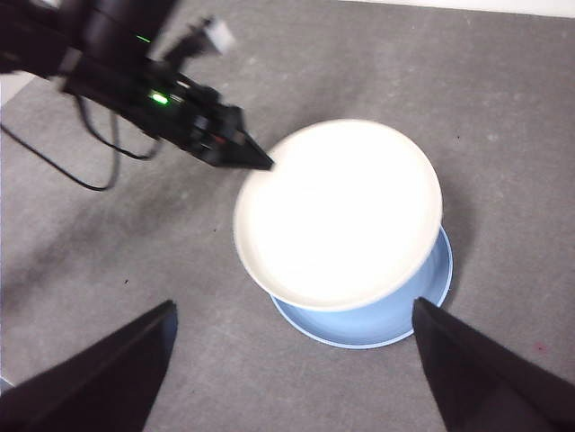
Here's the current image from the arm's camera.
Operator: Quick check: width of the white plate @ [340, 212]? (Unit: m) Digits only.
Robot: 0.194
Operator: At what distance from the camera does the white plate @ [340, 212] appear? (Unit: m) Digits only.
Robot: 0.401
